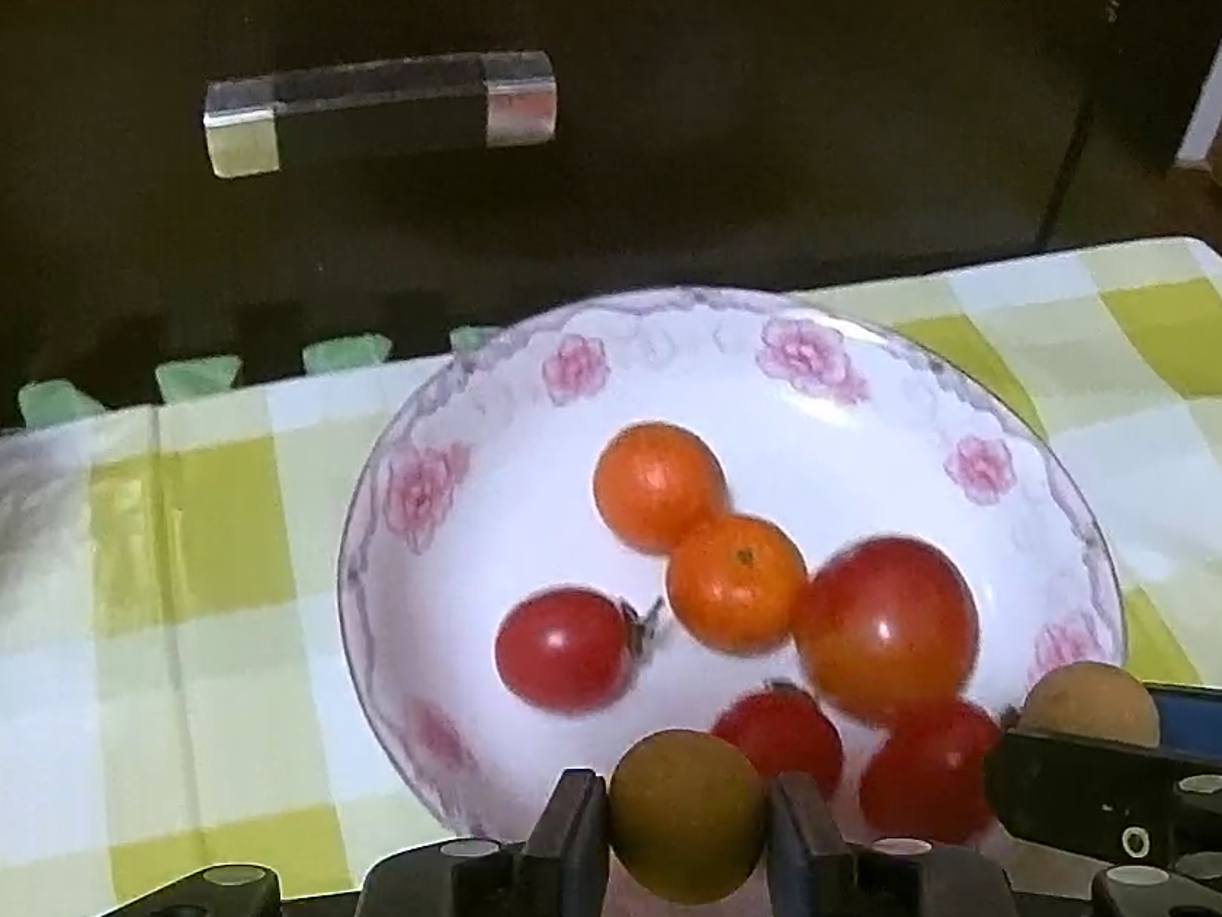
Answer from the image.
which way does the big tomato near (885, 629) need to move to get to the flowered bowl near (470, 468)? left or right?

Left

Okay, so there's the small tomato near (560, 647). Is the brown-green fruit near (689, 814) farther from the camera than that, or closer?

Closer

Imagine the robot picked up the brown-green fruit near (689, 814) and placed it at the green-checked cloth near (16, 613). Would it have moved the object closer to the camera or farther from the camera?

Farther

